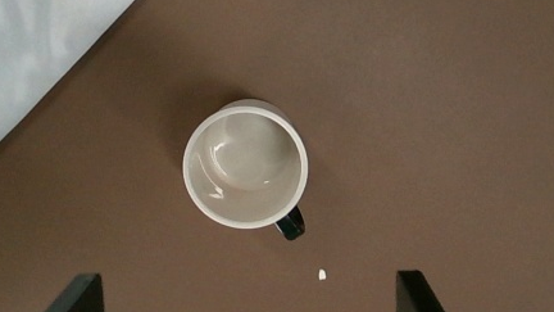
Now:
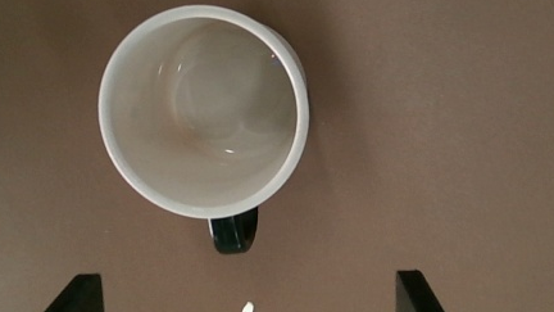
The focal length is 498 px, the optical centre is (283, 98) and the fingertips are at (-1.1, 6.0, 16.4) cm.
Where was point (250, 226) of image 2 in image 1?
[299, 218]
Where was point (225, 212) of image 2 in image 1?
[277, 217]
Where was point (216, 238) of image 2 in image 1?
[282, 231]
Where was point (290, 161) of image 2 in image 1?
[303, 172]
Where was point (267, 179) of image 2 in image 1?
[294, 188]
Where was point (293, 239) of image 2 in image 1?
[328, 216]
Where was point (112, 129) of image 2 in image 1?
[198, 198]
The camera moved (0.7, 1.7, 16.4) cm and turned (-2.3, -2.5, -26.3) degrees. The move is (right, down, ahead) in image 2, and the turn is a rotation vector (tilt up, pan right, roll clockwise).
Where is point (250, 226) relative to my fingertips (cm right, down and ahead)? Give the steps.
Match in image 1: (299, 218)
Lens distortion: small
With the camera's turn undone = (299, 218) rotated by (2.3, 2.5, 26.3) degrees = (270, 197)
Disparity in y = 197 - 226 = -29 px
Pixels from centre = 197 - 98 = 99 px
Depth = (focal length * move down - pixels from centre * move ahead) / disparity = (498 * 1.7 - 99 * 16.4) / (-29) = (846.6 - 1623.6) / (-29) = -777 / (-29) = 26.8 cm
Right of the camera = (x - centre x) * depth / focal length = (250 - 283) * 26.8 / 498 = -1.8 cm
Down from the camera = (y - centre y) * depth / focal length = (226 - 98) * 26.8 / 498 = 6.9 cm
From the fingertips = (right, down, depth) - fingertips = (-1.8, 6.9, 26.8) - (-1.1, 6.0, 16.4) = (-0.7, 0.9, 10.4) cm
Would the fingertips close on that exact spot? no
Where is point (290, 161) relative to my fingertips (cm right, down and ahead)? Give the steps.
Match in image 1: (303, 172)
Lens distortion: small
With the camera's turn undone = (303, 172) rotated by (2.3, 2.5, 26.3) degrees = (294, 159)
Disparity in x = 294 - 290 = 4 px, too small to triangulate
Depth: about 22.2 cm
Right of the camera = (x - centre x) * depth / focal length = (290 - 283) * 22.2 / 498 = 0.3 cm
Down from the camera = (y - centre y) * depth / focal length = (161 - 98) * 22.2 / 498 = 2.8 cm
From the fingertips = (right, down, depth) - fingertips = (0.3, 2.8, 22.2) - (-1.1, 6.0, 16.4) = (1.4, -3.2, 5.8) cm
Would the fingertips close on that exact spot? no
